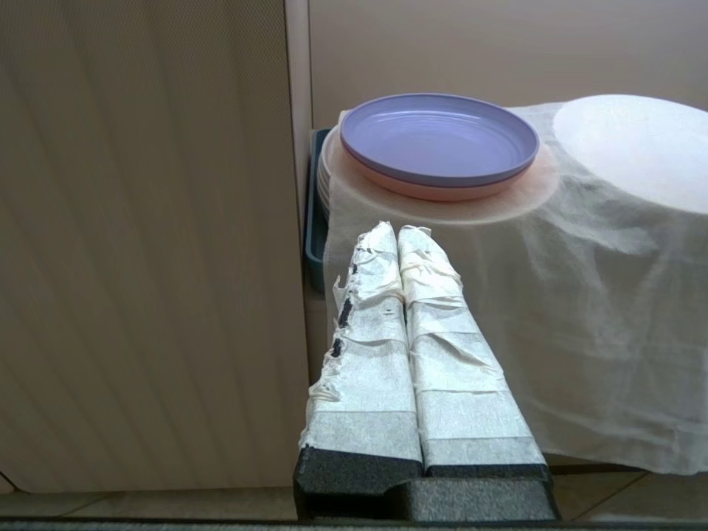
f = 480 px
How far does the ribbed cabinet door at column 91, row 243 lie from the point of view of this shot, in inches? Approx. 14.8 inches.
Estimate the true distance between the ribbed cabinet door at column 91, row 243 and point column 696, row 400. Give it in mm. Approx. 587 millimetres.
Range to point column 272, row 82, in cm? Approx. 29.3 centimetres.
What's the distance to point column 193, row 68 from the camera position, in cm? Approx. 28.7 centimetres.
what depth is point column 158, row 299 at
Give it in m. Approx. 0.418 metres.
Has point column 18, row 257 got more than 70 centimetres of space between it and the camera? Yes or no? No.
